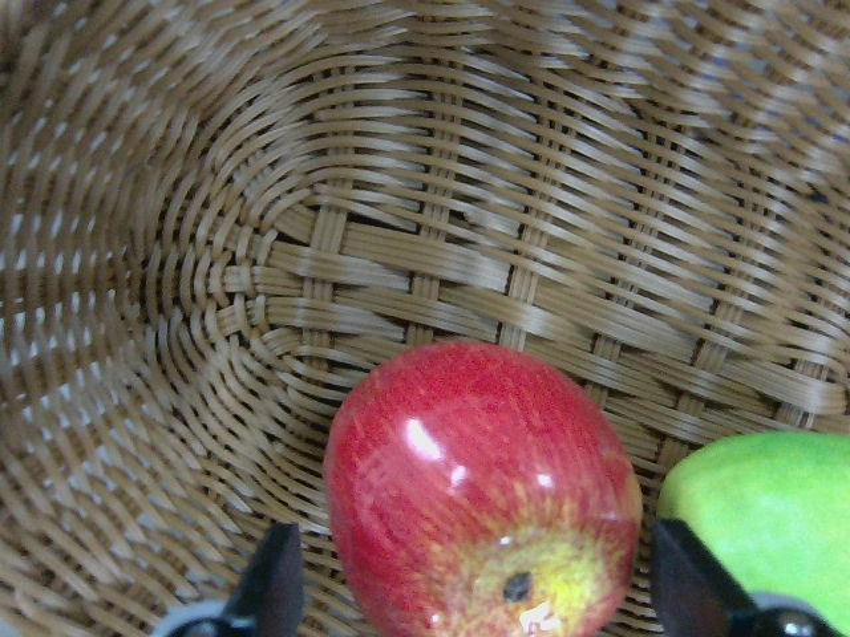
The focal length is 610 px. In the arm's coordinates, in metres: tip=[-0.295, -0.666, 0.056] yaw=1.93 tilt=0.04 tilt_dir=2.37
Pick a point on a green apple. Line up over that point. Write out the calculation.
Green apple: at (763, 498)
Spot straight below the gripper: (474, 544)
Offset right in the picture ≈ 0.072 m
Offset up in the picture ≈ 0.012 m
Picture right, in the arm's axes = (cos(yaw), sin(yaw)) = (cos(1.93), sin(1.93)) = (-0.352, 0.936)
Picture up, in the arm's axes = (-sin(yaw), cos(yaw)) = (-0.936, -0.352)
Move = offset right × picture right + offset up × picture up = 0.072 × (-0.352, 0.936) + 0.012 × (-0.936, -0.352) = (-0.037, 0.063) m
New position = tip + move = (-0.295, -0.666) + (-0.037, 0.063) = (-0.332, -0.603) m
Distance to move = √((-0.037)² + 0.063²) = 0.073 m
Lined up before the move (within 0.02 m)? 0.073 ≥ 0.02, so no
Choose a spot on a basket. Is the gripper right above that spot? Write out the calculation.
Basket: at (260, 198)
Spot straight below the gripper: (474, 544)
Offset right in the picture ≈ -0.060 m
Offset up in the picture ≈ 0.094 m
Picture right, in the arm's axes = (cos(yaw), sin(yaw)) = (cos(1.93), sin(1.93)) = (-0.352, 0.936)
Picture up, in the arm's axes = (-sin(yaw), cos(yaw)) = (-0.936, -0.352)
Move = offset right × picture right + offset up × picture up = -0.060 × (-0.352, 0.936) + 0.094 × (-0.936, -0.352) = (-0.067, -0.089) m
New position = tip + move = (-0.295, -0.666) + (-0.067, -0.089) = (-0.362, -0.755) m
Distance to move = √((-0.067)² + (-0.089)²) = 0.111 m
Lined up (within 0.02 m)? 0.111 ≥ 0.02, so no
